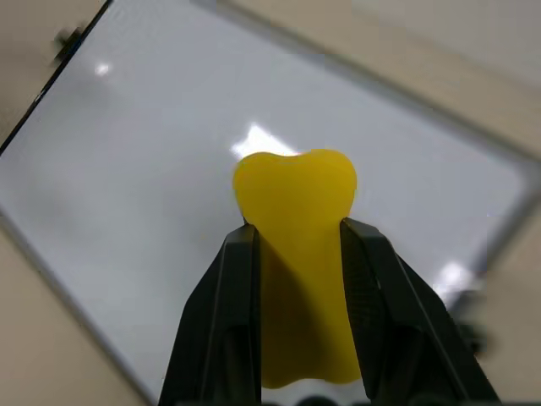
Along the camera's viewing axis, the eraser located at column 295, row 255 is 0.095 meters out.
The camera is separated from the spot at pixel column 292, row 245 by 0.096 meters.
The spot at pixel column 363, row 331 appears at a camera distance of 0.074 meters.
The estimated depth of the spot at pixel column 325, row 178 from the camera is 0.100 meters.
The segment joining the eraser located at column 295, row 255 and the spot at pixel column 302, row 30 has a length of 0.163 meters.
